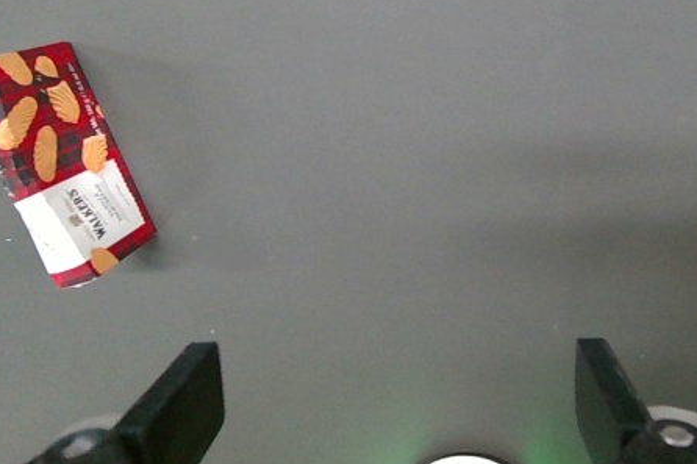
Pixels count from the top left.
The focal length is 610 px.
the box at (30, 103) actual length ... 20.9 centimetres
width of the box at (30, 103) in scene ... 11.0 centimetres
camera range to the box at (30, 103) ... 53.4 centimetres
